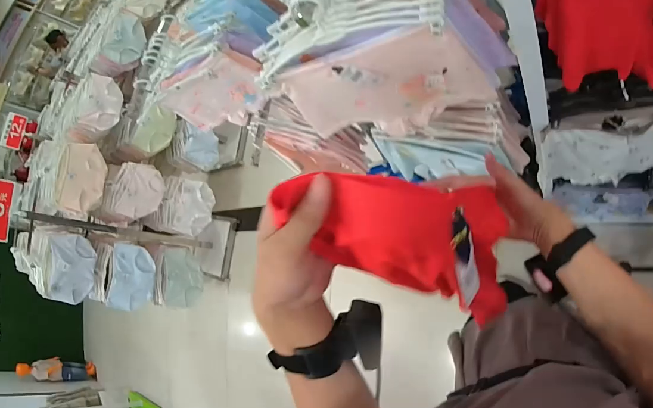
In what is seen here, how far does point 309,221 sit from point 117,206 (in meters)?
1.72

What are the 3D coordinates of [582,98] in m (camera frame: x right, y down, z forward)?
(0.466, -0.224, 0.549)

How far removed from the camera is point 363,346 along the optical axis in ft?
1.08

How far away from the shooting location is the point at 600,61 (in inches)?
15.67

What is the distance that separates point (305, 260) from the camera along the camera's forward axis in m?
0.26

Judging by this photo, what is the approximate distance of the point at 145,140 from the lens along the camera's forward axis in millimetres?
1712

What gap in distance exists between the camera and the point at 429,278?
9.95 inches

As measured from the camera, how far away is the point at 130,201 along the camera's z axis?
1631 mm

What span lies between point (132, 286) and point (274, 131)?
120.5cm

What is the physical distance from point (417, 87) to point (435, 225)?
34.1 centimetres

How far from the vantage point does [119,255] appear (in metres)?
1.56

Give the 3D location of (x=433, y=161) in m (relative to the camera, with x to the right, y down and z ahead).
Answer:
(0.223, -0.094, 0.754)

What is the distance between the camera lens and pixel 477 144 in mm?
663

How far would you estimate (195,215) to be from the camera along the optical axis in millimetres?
1917

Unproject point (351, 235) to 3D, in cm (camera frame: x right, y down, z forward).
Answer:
(1.6, 2.0, 23.8)
